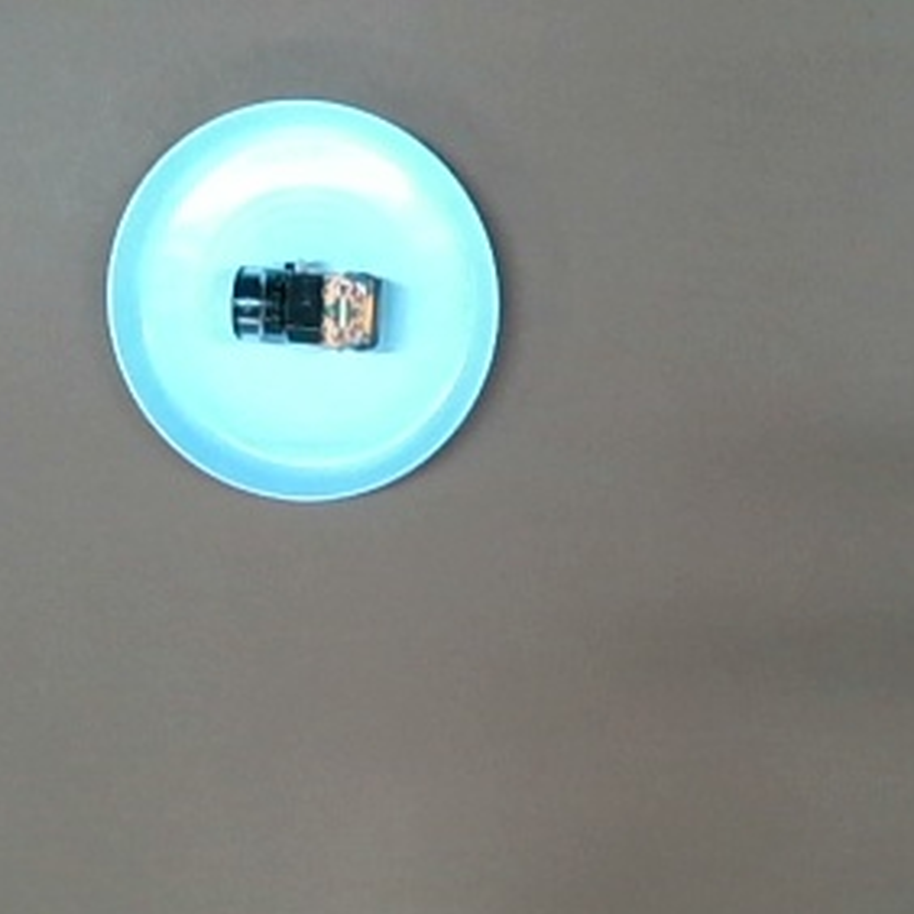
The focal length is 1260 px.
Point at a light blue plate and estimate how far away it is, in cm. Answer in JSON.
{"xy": [309, 183], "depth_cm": 58.6}
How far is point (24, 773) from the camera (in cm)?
66.0
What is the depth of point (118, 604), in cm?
63.9
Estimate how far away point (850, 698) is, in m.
0.631
